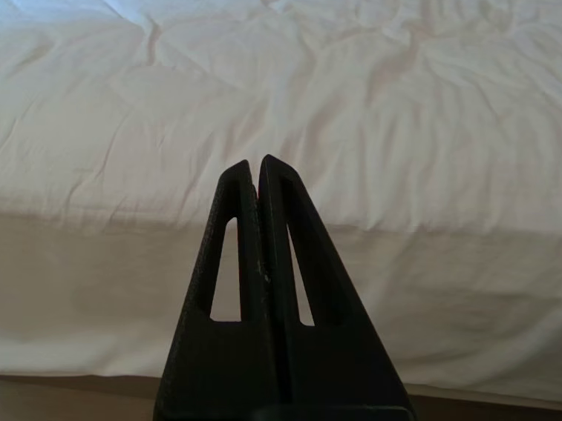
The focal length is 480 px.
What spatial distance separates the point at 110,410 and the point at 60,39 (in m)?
0.608

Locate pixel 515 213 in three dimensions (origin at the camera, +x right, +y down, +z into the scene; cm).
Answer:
(18.6, 0.2, 41.6)

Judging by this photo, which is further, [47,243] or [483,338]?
[483,338]

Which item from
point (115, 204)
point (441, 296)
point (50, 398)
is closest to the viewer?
point (115, 204)

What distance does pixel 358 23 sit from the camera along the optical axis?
59.6cm

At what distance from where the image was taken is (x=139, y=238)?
1.345 feet

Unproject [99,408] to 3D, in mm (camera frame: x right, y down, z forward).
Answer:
(-313, 342, 795)

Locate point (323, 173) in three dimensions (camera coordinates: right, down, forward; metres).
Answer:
(0.034, -0.032, 0.419)

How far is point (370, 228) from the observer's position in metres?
0.410

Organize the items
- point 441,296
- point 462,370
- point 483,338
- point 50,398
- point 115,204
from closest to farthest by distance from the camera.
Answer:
point 115,204
point 441,296
point 483,338
point 462,370
point 50,398

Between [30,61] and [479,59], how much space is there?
0.488m

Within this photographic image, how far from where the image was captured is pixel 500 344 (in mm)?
487

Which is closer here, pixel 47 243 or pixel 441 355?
pixel 47 243

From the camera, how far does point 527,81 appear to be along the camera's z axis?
0.514 meters

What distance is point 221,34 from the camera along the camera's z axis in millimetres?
564

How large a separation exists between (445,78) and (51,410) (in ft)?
2.579

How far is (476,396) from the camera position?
550 millimetres

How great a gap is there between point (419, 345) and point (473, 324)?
0.053 meters

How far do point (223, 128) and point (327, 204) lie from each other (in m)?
0.118

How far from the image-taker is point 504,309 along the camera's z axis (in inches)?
17.92

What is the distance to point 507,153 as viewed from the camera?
1.432 ft

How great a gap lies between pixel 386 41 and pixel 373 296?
301 mm

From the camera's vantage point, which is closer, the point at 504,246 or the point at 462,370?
the point at 504,246
